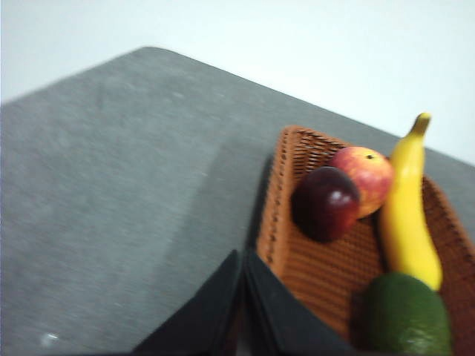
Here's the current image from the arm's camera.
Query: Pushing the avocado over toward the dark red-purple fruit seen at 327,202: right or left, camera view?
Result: left
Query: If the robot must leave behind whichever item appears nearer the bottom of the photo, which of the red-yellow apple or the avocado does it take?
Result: the red-yellow apple
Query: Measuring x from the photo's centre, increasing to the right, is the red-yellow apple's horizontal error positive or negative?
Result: positive
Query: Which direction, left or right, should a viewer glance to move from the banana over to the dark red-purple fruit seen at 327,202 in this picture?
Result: left
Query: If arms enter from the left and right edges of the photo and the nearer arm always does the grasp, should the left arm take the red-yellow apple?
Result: no
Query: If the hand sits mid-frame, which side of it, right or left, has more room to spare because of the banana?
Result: left
